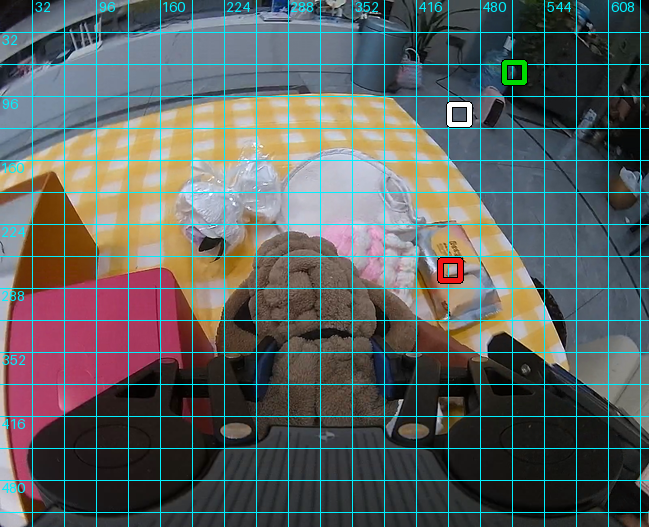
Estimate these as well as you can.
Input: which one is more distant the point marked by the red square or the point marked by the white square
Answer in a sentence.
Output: The point marked by the white square is deeper.
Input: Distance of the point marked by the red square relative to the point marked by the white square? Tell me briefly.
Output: Close to 1.59m.
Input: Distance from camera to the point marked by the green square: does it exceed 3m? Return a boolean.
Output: false
